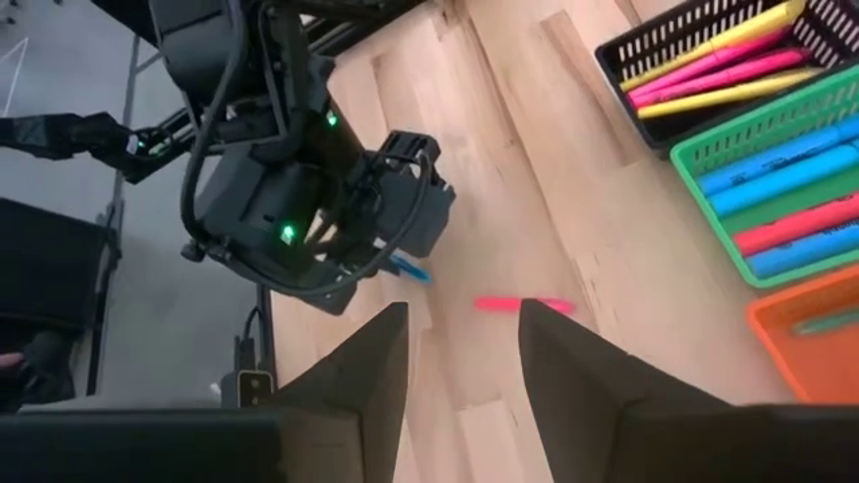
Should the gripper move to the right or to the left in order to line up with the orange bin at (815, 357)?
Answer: Right.
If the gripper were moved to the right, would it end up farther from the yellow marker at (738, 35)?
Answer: No.
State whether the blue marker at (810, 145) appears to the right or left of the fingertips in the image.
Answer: Right.
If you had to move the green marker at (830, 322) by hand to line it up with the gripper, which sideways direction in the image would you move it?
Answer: Left.
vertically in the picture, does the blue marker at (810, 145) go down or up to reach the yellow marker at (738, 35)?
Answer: Up.
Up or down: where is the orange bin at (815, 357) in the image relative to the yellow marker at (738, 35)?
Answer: Down.
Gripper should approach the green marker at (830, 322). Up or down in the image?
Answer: Down.
